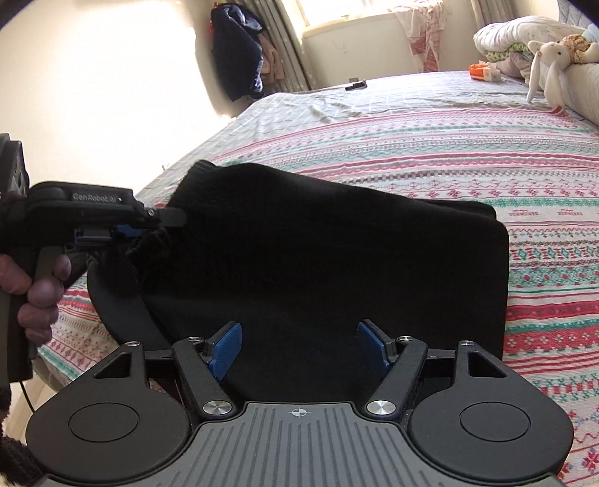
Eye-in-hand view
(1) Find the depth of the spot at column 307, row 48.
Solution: 204.7cm
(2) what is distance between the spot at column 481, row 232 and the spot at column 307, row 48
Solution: 268.5cm
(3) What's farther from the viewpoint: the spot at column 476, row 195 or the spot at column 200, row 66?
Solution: the spot at column 200, row 66
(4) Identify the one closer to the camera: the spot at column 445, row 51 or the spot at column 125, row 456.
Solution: the spot at column 125, row 456
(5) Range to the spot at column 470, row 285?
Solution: 15.8cm
